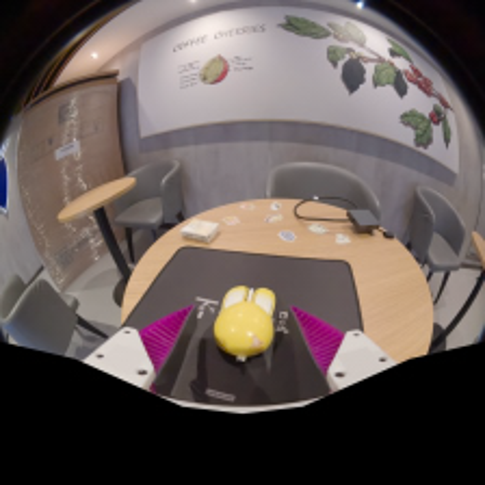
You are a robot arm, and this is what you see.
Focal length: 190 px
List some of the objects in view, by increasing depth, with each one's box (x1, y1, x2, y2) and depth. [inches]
1. black mat: [126, 247, 362, 405]; 6.2 in
2. yellow computer mouse: [214, 286, 275, 362]; 6.5 in
3. black power adapter: [346, 210, 379, 234]; 13.6 in
4. small sticker: [336, 234, 351, 245]; 13.7 in
5. white small box: [182, 219, 219, 243]; 14.3 in
6. small sticker: [279, 232, 297, 243]; 14.3 in
7. small sticker: [307, 223, 327, 234]; 15.1 in
8. gray chair: [266, 162, 381, 221]; 41.4 in
9. gray chair: [113, 160, 184, 262]; 61.2 in

